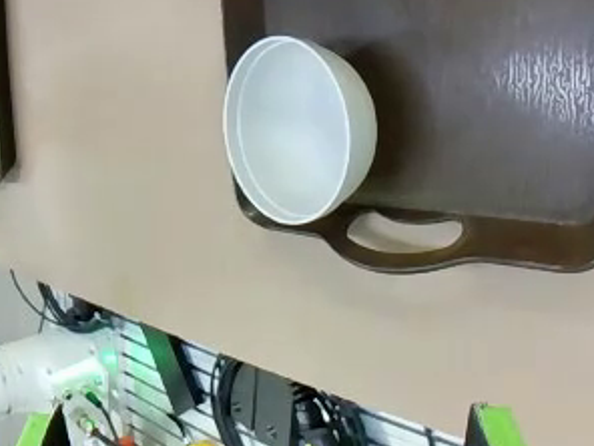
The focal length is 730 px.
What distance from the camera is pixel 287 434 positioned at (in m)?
0.774

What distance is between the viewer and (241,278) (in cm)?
57.6

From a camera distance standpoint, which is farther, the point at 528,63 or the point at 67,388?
the point at 67,388

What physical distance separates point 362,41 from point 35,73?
0.510 meters

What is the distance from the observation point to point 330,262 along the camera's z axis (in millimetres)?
502

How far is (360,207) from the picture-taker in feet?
1.532

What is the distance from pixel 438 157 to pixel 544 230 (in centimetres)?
8.0

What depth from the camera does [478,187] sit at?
40.1 cm

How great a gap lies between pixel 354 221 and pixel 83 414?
2.500 ft

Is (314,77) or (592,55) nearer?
(592,55)

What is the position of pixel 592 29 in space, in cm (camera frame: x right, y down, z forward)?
(14.8, -9.6, 33.5)

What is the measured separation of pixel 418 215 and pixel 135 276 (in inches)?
14.19

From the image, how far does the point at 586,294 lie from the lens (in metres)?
0.362

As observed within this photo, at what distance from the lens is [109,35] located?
67.4cm

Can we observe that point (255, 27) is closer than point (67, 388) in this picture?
Yes

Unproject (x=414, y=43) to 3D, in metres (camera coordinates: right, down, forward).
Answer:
(0.069, -0.105, 0.415)

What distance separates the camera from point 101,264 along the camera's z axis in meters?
0.761

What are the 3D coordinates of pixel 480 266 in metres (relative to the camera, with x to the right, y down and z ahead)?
(0.106, 0.025, 0.410)

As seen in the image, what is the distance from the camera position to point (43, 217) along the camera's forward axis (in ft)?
2.832

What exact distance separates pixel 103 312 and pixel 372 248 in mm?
704

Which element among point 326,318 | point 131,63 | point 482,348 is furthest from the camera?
point 131,63

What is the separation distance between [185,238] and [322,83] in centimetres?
22.2

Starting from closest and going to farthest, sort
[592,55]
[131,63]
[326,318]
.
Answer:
[592,55]
[326,318]
[131,63]
